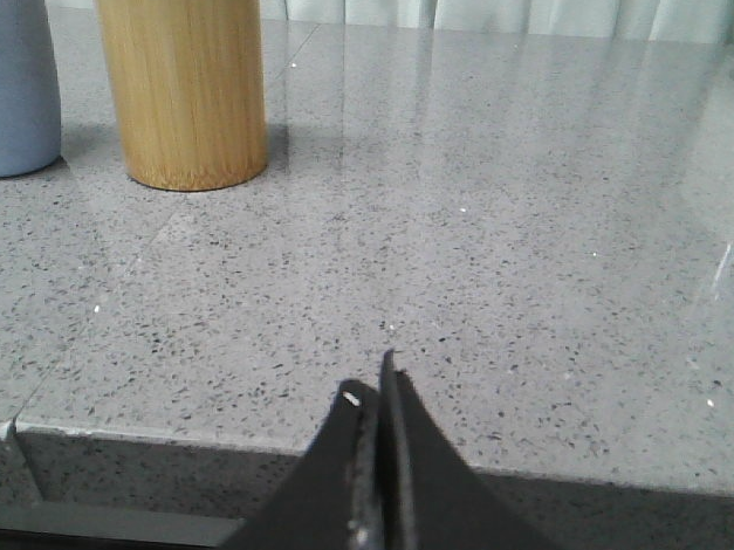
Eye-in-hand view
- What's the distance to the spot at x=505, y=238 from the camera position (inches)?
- around 11.2in
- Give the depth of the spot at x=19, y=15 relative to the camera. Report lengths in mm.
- around 280mm
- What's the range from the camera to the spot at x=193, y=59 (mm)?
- around 275mm
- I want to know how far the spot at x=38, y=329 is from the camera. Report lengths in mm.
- around 215mm
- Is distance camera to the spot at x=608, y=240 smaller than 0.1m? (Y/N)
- N
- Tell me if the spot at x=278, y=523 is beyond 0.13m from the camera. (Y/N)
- N
